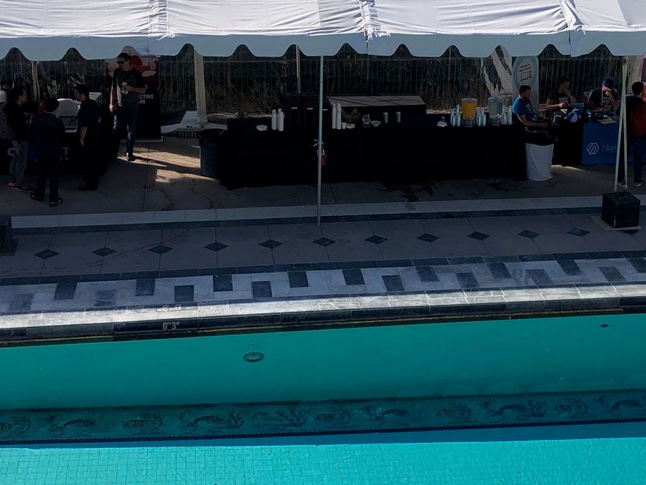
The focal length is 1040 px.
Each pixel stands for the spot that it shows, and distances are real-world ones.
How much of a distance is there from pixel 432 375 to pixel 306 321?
1298mm

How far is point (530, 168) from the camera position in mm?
13558

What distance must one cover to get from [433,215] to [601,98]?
3.40m

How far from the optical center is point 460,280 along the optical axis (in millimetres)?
10818

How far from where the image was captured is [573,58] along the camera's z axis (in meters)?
15.1

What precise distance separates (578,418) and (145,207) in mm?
5893

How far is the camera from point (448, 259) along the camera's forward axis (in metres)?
11.3

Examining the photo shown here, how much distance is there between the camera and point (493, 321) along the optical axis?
33.7 ft

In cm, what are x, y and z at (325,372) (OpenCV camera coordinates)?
(3, 121, 989)

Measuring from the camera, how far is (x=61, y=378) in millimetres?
9759

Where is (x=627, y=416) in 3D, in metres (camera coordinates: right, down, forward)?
(2.74, 1.57, 9.37)

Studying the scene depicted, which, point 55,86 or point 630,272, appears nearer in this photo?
point 630,272

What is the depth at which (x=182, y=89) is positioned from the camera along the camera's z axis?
50.0 feet

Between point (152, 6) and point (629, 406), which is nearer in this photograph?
point (629, 406)

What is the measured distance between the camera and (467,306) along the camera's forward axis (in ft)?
33.7

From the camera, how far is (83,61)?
49.3 ft

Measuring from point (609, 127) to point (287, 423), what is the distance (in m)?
6.99

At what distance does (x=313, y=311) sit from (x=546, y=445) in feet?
8.33

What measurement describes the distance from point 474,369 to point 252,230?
3.40 m

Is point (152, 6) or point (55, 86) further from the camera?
point (55, 86)

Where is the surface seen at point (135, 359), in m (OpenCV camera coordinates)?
(-1.71, 1.06, 9.90)

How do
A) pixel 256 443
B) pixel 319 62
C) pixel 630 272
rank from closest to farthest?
pixel 256 443, pixel 630 272, pixel 319 62

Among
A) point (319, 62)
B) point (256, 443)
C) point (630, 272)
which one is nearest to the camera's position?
point (256, 443)
